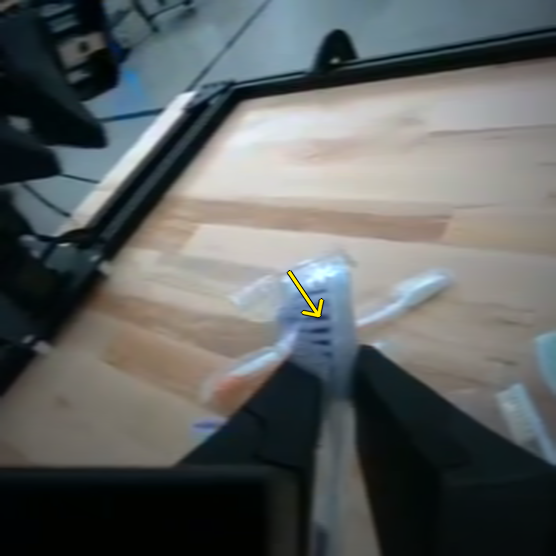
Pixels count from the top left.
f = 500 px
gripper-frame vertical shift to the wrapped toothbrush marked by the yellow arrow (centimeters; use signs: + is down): -1.6
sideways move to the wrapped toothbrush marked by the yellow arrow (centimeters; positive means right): -0.4
